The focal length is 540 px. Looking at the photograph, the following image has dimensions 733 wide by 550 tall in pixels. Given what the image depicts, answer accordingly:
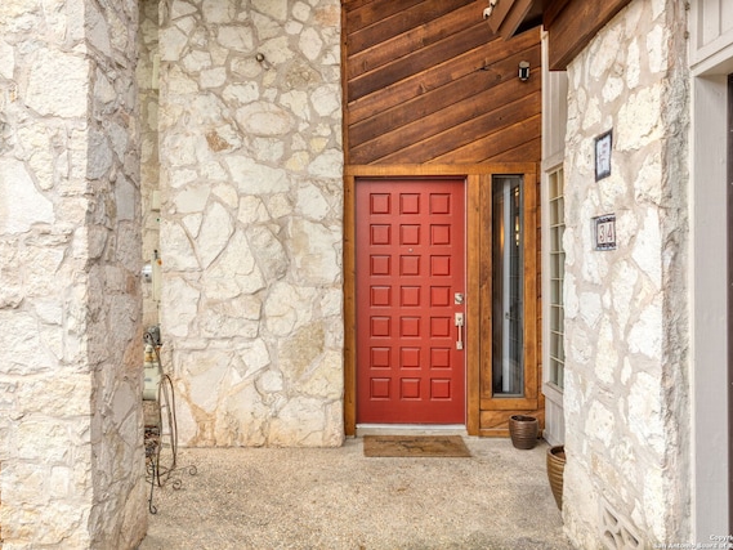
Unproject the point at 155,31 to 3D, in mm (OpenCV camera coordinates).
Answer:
(-1796, -2068, 4498)

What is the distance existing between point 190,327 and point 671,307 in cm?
327

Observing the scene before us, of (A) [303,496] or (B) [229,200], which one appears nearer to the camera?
(A) [303,496]

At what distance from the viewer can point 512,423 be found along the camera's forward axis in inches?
160

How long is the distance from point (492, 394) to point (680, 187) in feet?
9.06

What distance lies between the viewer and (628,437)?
2111mm

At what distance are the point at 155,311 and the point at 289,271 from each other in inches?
53.1

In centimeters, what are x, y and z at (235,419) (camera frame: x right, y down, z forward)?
(-101, 110, 407)

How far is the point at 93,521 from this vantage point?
6.83 feet

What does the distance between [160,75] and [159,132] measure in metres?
0.46

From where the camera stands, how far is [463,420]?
440 cm

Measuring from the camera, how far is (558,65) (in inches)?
111

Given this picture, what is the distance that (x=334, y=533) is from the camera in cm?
277

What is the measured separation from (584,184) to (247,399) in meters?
2.83

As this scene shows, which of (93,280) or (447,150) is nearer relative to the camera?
(93,280)

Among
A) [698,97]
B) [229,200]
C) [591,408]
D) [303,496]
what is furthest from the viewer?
[229,200]

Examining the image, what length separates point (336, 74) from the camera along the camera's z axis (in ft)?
13.5

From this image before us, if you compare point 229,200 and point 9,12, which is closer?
point 9,12

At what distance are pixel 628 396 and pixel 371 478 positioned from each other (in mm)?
1883

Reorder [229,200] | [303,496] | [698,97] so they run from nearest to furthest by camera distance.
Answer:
1. [698,97]
2. [303,496]
3. [229,200]

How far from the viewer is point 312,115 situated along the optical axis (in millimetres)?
4111

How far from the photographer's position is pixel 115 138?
2.32m

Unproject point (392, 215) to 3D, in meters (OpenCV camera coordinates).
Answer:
(0.21, -0.48, 4.35)
